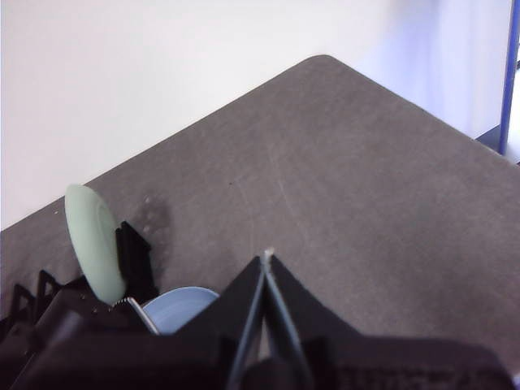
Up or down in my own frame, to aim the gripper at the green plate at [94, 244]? down
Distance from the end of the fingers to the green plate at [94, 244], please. ~41.6 centimeters
